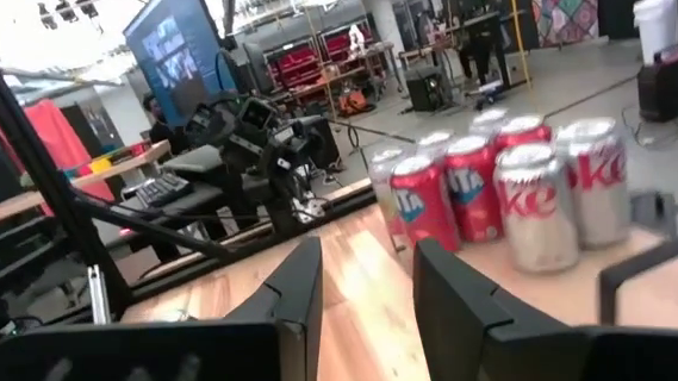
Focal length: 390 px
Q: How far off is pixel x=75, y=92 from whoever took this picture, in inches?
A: Roughly 171.0 in.
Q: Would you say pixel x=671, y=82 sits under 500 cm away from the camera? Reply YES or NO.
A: YES.
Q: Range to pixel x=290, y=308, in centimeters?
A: Roughly 6.6 cm.
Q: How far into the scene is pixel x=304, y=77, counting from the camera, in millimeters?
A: Roughly 5640 mm.
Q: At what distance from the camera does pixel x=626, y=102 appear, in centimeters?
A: Roughly 321.3 cm.
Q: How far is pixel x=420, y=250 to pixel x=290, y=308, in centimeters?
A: Roughly 4.5 cm.
